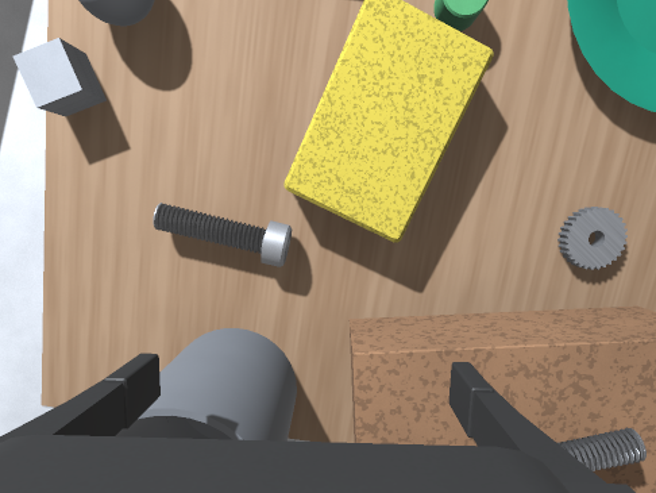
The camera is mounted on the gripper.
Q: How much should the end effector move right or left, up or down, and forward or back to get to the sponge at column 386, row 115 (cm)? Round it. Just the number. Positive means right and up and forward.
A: +3, +10, +10
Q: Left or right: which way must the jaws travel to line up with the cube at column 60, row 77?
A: left
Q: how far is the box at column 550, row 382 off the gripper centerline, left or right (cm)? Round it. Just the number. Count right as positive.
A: +11
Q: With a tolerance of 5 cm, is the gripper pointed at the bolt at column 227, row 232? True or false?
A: false
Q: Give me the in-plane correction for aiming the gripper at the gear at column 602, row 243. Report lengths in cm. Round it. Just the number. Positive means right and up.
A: +17, +4
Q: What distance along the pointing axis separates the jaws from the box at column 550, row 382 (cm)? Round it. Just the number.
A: 7
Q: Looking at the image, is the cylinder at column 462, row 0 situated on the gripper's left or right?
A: right
